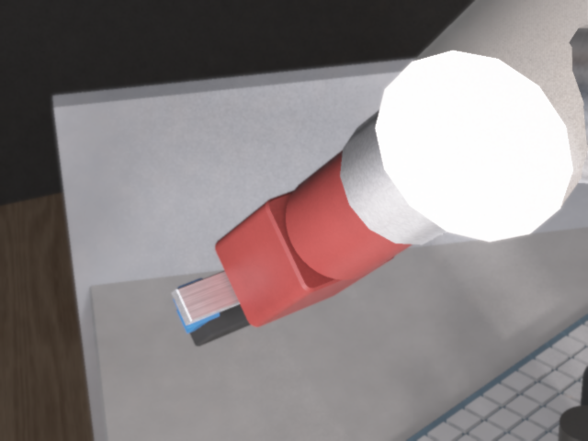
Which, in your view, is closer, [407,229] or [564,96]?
[564,96]

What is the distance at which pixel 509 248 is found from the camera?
49.08 inches

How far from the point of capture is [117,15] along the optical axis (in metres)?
3.02

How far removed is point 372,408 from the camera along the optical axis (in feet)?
3.53

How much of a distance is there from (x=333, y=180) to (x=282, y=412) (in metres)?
0.55

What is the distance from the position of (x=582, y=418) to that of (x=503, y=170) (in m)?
0.36

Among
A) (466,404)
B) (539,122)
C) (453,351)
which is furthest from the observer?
(453,351)

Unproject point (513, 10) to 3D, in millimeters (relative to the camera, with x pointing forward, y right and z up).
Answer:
(471, 65, 63)

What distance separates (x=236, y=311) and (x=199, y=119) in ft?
1.69

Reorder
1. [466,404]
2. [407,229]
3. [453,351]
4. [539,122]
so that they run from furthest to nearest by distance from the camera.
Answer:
[453,351], [466,404], [407,229], [539,122]

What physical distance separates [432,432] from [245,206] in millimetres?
268

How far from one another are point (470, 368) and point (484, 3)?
653 mm

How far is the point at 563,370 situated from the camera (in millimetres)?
1077

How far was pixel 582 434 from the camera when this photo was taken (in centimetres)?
78.2

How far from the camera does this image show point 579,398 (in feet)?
3.45

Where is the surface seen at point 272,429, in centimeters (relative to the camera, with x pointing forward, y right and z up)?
(105.9, -1.5, -14.0)

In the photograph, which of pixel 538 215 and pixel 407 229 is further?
pixel 407 229

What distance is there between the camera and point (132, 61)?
121.11 inches

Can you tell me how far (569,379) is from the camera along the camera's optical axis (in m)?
1.07

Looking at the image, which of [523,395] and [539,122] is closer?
[539,122]

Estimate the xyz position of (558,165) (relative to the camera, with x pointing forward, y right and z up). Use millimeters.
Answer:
(450, 75, 16)

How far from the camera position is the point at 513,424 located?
1.03 m

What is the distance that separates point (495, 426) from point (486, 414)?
0.036ft
